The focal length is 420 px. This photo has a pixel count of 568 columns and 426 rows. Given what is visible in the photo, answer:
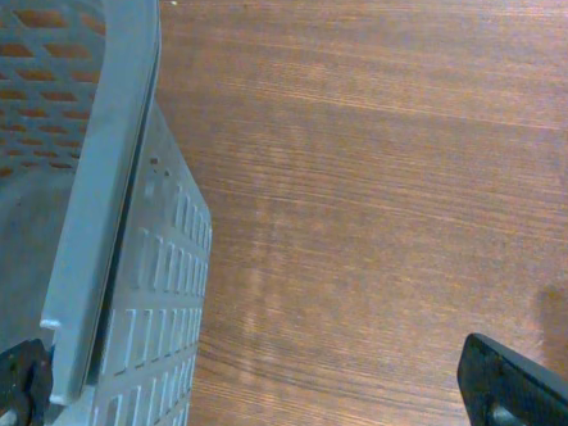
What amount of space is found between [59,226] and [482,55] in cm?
44.5

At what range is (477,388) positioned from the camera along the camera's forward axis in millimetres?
90

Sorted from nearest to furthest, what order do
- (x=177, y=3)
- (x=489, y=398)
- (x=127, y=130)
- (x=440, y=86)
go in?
(x=489, y=398)
(x=127, y=130)
(x=440, y=86)
(x=177, y=3)

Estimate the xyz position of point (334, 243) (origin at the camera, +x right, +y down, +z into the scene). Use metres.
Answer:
(0.046, 0.028, 0.391)

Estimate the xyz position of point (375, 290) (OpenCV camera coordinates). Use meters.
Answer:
(0.080, 0.069, 0.378)

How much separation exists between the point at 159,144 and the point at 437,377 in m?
0.301

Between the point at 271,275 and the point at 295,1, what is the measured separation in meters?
0.301

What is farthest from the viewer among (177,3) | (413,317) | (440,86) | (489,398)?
(177,3)

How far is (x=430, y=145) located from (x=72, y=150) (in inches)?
12.95

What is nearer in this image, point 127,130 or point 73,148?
point 127,130

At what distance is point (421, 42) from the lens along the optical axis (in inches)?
17.04

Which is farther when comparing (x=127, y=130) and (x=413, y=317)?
(x=413, y=317)

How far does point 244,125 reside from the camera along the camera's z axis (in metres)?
0.429

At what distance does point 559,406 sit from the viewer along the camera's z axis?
0.227 ft

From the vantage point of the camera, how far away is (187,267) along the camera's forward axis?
0.296m

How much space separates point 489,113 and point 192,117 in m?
0.294

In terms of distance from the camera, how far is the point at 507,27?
0.428 meters

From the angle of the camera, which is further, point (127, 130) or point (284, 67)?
point (284, 67)

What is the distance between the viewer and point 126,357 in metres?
0.172

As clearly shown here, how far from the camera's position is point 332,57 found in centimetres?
43.9

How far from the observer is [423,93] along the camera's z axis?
1.376ft

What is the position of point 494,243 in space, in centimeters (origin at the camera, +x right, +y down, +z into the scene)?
(18.5, 2.7, 37.8)

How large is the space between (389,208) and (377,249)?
0.040m
